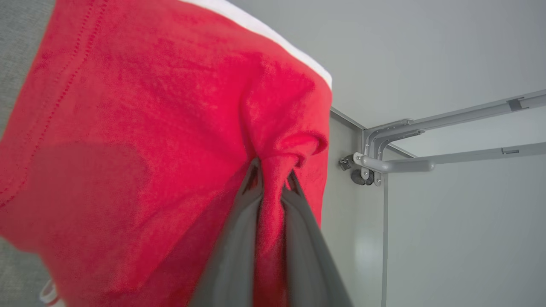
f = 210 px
**Question:** what's the real distance the spot at (x=407, y=33) to the spot at (x=489, y=63)
Options: 45.6 cm | 23.1 cm
**Answer:** 23.1 cm

**Question:** So how far away from us is the spot at (x=428, y=62) in this picture?
Options: 135.8 cm | 30.6 cm | 50.2 cm | 82.6 cm
**Answer:** 50.2 cm

**Question:** I'd like to know which is nearer the camera: the spot at (x=442, y=160) or the spot at (x=408, y=18).
Options: the spot at (x=442, y=160) | the spot at (x=408, y=18)
**Answer:** the spot at (x=408, y=18)

**Question:** ok so the spot at (x=407, y=33) and the spot at (x=352, y=187), which one is further away from the camera in this shot
Options: the spot at (x=352, y=187) | the spot at (x=407, y=33)
**Answer:** the spot at (x=352, y=187)

